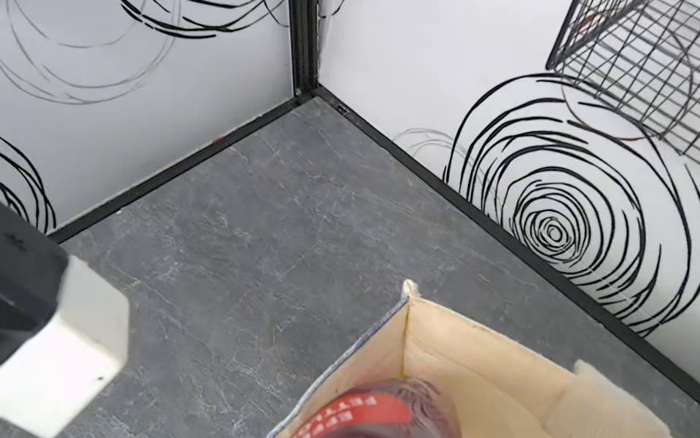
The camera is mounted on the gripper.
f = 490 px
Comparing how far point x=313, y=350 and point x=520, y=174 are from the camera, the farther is point x=520, y=174.
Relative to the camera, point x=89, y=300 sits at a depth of 113 mm.
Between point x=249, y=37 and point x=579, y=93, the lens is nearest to point x=579, y=93.
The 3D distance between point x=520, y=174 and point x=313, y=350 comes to 315 mm.
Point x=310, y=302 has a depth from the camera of 536 mm.
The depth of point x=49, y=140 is 571 mm.
